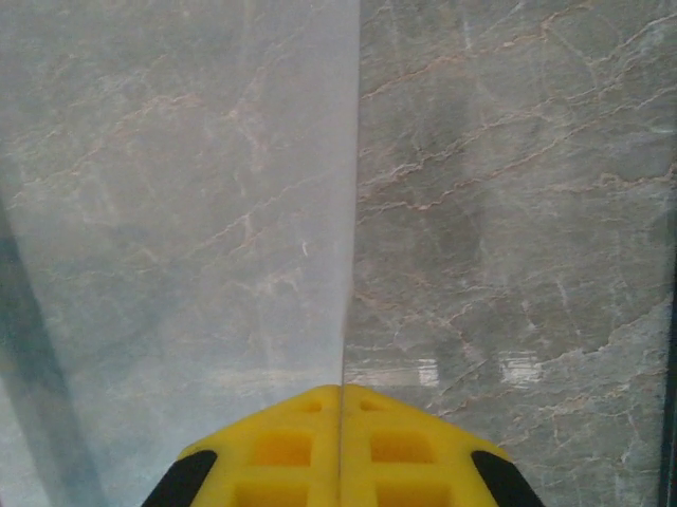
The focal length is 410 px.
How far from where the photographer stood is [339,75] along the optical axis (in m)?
0.158

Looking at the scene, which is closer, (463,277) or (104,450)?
(463,277)

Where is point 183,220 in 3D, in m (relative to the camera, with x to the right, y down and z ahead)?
(-0.072, -0.014, 0.187)

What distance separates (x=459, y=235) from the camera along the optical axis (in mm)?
166

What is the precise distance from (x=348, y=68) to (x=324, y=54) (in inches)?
0.42

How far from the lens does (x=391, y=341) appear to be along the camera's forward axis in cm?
18.5

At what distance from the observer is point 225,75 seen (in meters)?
0.165

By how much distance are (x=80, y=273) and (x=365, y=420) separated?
191 millimetres

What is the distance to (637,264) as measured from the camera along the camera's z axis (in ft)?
0.513

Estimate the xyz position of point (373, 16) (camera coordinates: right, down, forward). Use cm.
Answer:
(1.1, -8.5, 15.0)

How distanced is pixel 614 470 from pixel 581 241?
108 mm

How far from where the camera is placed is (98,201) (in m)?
0.193

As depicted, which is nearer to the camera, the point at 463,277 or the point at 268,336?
the point at 463,277

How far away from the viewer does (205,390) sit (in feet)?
0.696

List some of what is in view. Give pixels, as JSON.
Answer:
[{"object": "clear sheet", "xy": [180, 211]}]

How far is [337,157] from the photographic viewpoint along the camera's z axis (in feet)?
0.546

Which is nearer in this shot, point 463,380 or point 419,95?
point 419,95

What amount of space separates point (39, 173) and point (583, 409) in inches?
10.63
